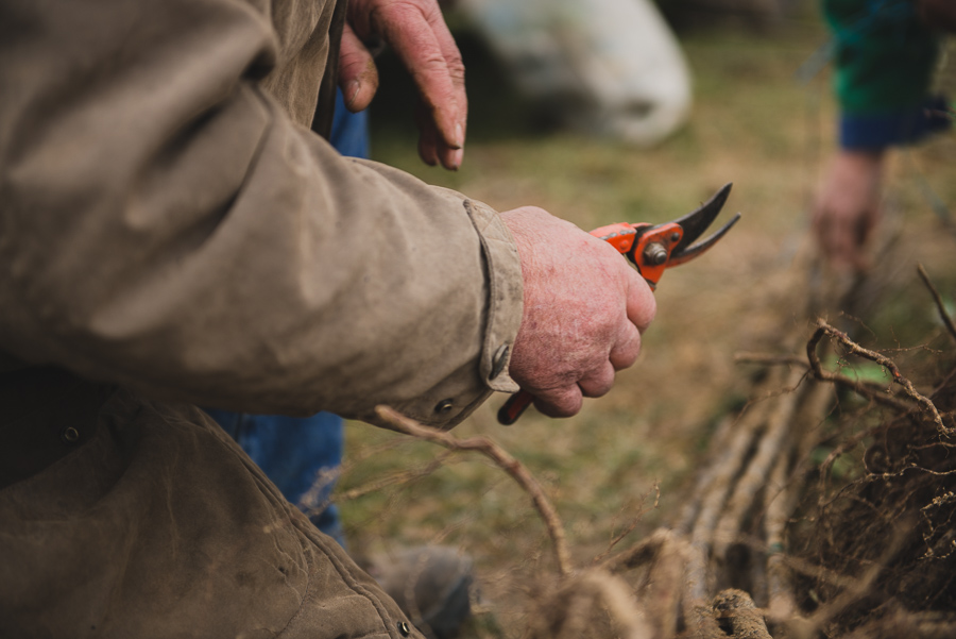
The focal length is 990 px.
To grasp the pruning shears at 649,258, the gripper must open about 4.7cm.
Side to side, the width of the twig at 500,461 is about 0.8cm.
The longest measurement of the pruning shears at 649,258 is around 22.4cm.
